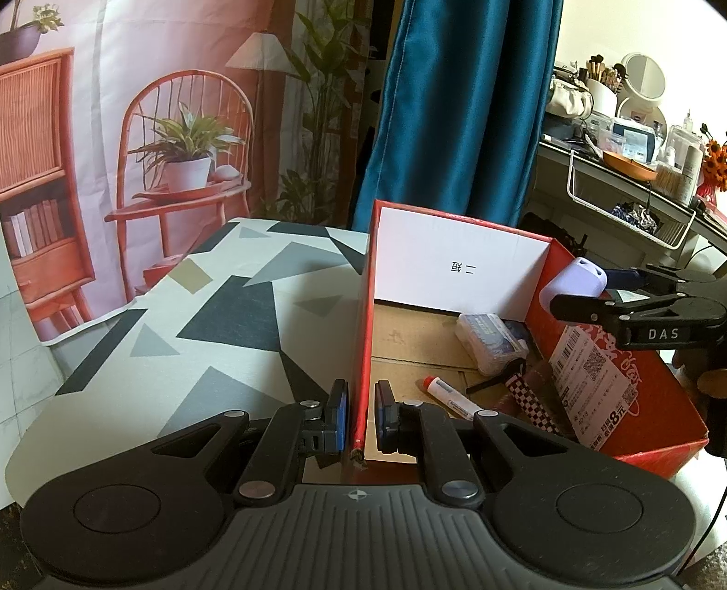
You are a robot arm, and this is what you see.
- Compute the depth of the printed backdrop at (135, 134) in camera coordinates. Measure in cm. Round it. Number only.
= 63
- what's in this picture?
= A wrist-camera view of an open red box holding a few small items on a geometric-patterned table, with a black robot arm holding a pale purple object at right, and a teal curtain and printed room backdrop behind.
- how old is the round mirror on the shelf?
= can't tell from a photo
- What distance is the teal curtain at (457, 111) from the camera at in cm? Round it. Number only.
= 50
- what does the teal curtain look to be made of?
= fabric
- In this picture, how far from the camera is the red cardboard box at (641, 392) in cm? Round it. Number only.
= 19
